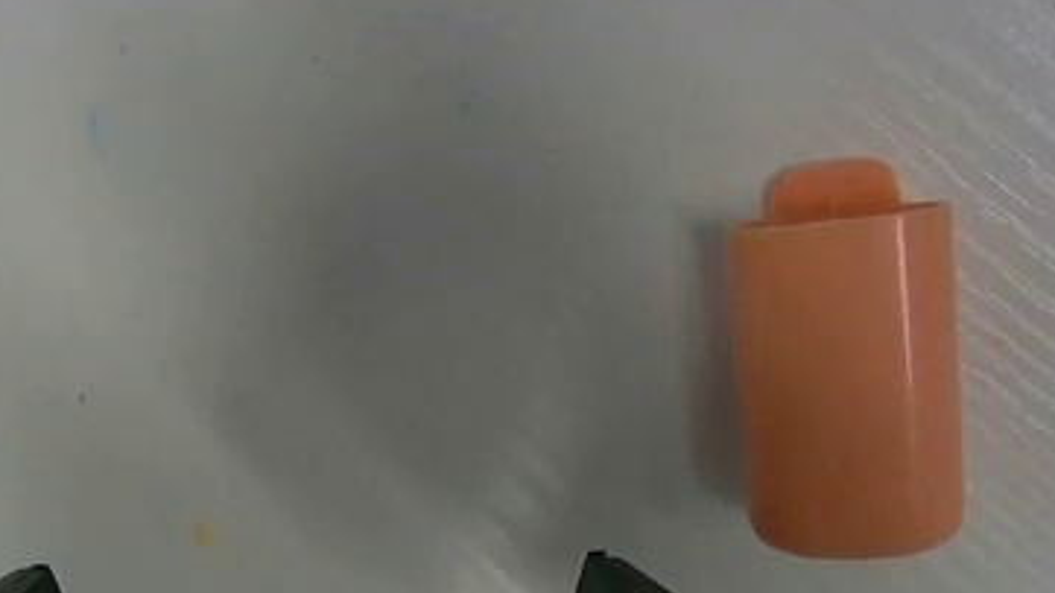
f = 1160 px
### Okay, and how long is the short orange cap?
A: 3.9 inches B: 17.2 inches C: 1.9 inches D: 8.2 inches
C: 1.9 inches

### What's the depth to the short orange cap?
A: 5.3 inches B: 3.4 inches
A: 5.3 inches

